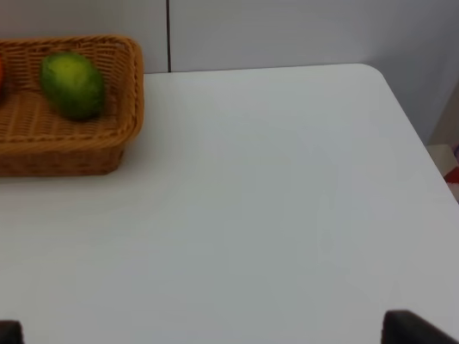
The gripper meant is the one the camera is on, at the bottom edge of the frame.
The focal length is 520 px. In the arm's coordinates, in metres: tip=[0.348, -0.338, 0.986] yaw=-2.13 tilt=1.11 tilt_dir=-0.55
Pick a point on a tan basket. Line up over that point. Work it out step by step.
Tan basket: at (24, 138)
Spot straight below the gripper: below the picture
Error right in the picture ≈ -0.156 m
Error up in the picture ≈ 0.309 m
Picture right, in the arm's axes = (cos(yaw), sin(yaw)) = (cos(-2.13), sin(-2.13)) = (-0.531, -0.848)
Picture up, in the arm's axes = (-sin(yaw), cos(yaw)) = (0.848, -0.531)
Move = error right × picture right + error up × picture up = -0.156 × (-0.531, -0.848) + 0.309 × (0.848, -0.531) = (0.345, -0.032) m
New position = tip + move = (0.348, -0.338) + (0.345, -0.032) = (0.693, -0.370) m
Length of the move = √(0.345² + (-0.032)²) = 0.346 m
Lined up before the move (within 0.02 m)? 0.346 ≥ 0.02, so no
